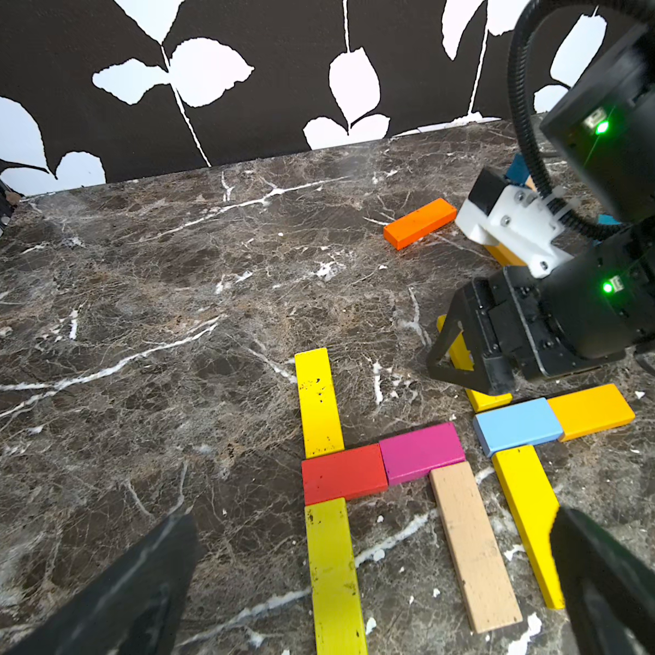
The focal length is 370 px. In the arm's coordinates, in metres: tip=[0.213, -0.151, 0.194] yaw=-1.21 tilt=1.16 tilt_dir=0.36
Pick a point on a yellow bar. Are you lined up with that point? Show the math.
Yellow bar: at (331, 560)
Where the gripper would land if lowered vertically: (371, 593)
Gap right in the image ≈ -0.025 m
Gap up in the image ≈ 0.016 m
Image right, in the arm's axes = (cos(yaw), sin(yaw)) = (cos(-1.21), sin(-1.21)) = (0.353, -0.936)
Image up, in the arm's axes = (-sin(yaw), cos(yaw)) = (0.936, 0.353)
Move = gap right * image right + gap up * image up = -0.025 * (0.353, -0.936) + 0.016 * (0.936, 0.353) = (0.006, 0.029) m
New position = tip + move = (0.213, -0.151) + (0.006, 0.029) = (0.219, -0.122) m
Length of the move = sqrt(0.006^2 + 0.029^2) = 0.030 m
Lined up (within 0.02 m)? 0.030 >= 0.02, so no
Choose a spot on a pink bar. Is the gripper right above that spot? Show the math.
Pink bar: at (418, 451)
Where the gripper would land if lowered vertically: (371, 593)
Gap right in the image ≈ 0.037 m
Gap up in the image ≈ 0.080 m
Image right, in the arm's axes = (cos(yaw), sin(yaw)) = (cos(-1.21), sin(-1.21)) = (0.353, -0.936)
Image up, in the arm's axes = (-sin(yaw), cos(yaw)) = (0.936, 0.353)
Move = gap right * image right + gap up * image up = 0.037 * (0.353, -0.936) + 0.080 * (0.936, 0.353) = (0.088, -0.006) m
New position = tip + move = (0.213, -0.151) + (0.088, -0.006) = (0.301, -0.157) m
Length of the move = sqrt(0.088^2 + (-0.006)^2) = 0.088 m
Lined up (within 0.02 m)? 0.088 >= 0.02, so no
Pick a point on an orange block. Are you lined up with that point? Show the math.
Orange block: at (422, 221)
Where the gripper would land if lowered vertically: (371, 593)
Gap right in the image ≈ 0.064 m
Gap up in the image ≈ 0.335 m
Image right, in the arm's axes = (cos(yaw), sin(yaw)) = (cos(-1.21), sin(-1.21)) = (0.353, -0.936)
Image up, in the arm's axes = (-sin(yaw), cos(yaw)) = (0.936, 0.353)
Move = gap right * image right + gap up * image up = 0.064 * (0.353, -0.936) + 0.335 * (0.936, 0.353) = (0.336, 0.058) m
New position = tip + move = (0.213, -0.151) + (0.336, 0.058) = (0.549, -0.093) m
Length of the move = sqrt(0.336^2 + 0.058^2) = 0.341 m
Lined up (within 0.02 m)? 0.341 >= 0.02, so no
